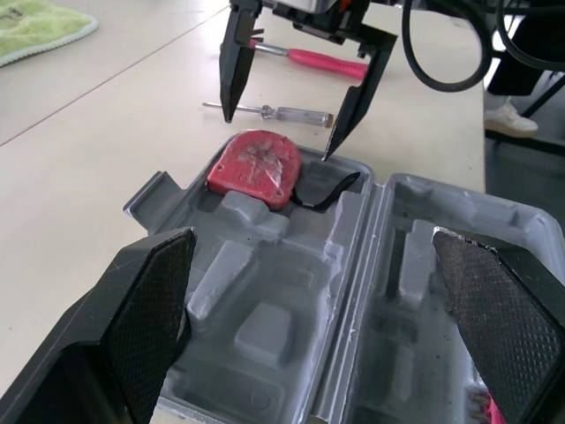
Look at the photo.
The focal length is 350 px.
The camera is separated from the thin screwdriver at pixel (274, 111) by 0.340 metres.
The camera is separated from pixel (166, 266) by 0.078 metres.
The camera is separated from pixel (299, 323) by 0.191 metres.
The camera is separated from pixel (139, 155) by 0.293 metres.
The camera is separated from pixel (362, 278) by 0.197 metres.
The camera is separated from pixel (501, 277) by 0.071 metres.
